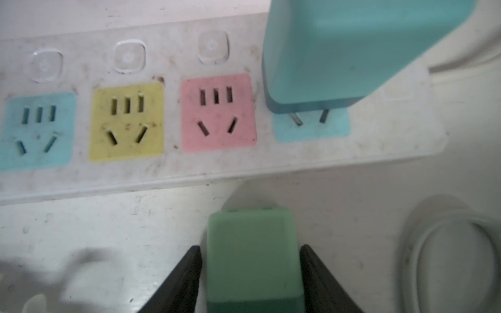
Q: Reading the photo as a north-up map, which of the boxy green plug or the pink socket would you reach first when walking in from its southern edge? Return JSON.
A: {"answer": "the boxy green plug"}
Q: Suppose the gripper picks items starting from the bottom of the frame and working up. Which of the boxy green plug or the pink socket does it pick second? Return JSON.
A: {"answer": "the pink socket"}
